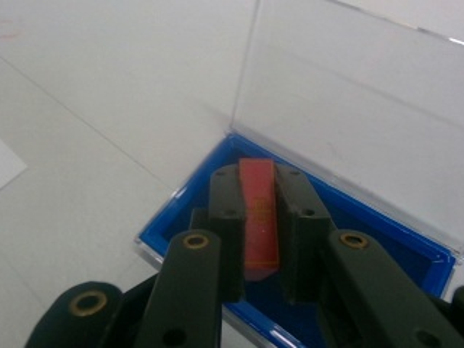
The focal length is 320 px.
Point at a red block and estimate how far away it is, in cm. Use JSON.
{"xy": [255, 168], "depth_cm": 10.6}
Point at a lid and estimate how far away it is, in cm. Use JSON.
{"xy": [393, 106], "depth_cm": 21.5}
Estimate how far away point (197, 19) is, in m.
0.28
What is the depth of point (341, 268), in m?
0.06
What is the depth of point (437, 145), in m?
0.20
